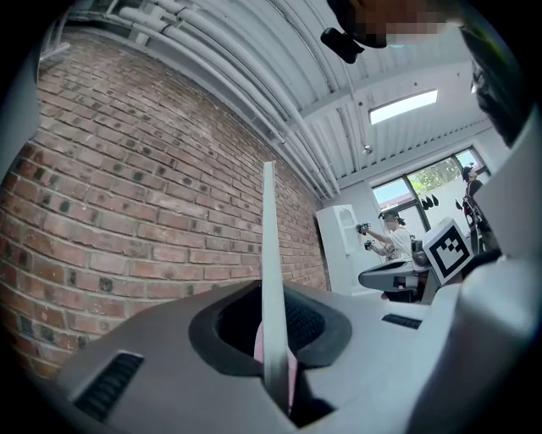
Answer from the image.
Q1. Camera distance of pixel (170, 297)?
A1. 0.298 m

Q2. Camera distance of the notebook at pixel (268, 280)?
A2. 0.088 m

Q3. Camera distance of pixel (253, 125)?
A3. 1.214 m

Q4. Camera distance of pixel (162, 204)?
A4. 0.368 m

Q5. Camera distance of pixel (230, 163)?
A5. 0.733 m

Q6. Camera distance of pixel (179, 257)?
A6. 0.368 m

